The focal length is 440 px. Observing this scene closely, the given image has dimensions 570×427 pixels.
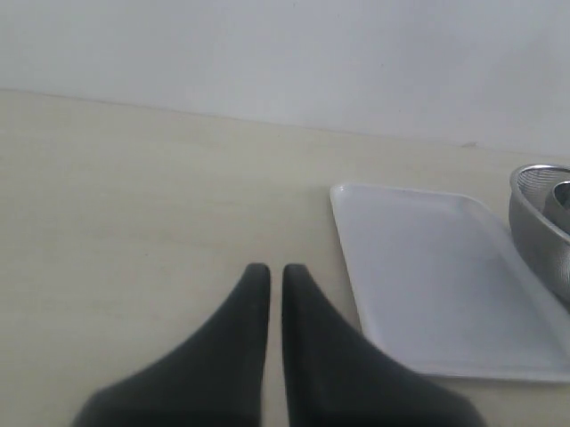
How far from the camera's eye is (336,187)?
21.74 inches

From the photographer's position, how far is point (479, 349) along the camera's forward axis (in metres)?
0.369

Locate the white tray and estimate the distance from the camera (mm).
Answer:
[436, 267], 452 mm

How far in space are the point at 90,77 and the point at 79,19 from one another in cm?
8.3

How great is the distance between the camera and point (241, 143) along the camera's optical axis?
0.623 meters

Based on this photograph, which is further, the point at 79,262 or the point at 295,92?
the point at 295,92

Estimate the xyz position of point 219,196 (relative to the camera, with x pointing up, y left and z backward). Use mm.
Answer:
(-3, 73, -503)

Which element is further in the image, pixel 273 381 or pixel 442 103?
pixel 442 103

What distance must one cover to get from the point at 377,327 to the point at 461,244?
18.3cm

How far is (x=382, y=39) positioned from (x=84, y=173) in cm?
44.1

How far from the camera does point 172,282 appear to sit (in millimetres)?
380

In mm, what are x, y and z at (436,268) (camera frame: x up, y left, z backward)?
(-76, -157, -451)

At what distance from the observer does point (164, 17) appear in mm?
603

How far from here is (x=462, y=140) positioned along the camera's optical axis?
0.739 meters

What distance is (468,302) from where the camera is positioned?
415 millimetres

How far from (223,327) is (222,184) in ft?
1.458

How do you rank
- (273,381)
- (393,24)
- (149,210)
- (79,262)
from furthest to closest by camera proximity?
(393,24), (149,210), (79,262), (273,381)

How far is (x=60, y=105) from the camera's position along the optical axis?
64.5 cm
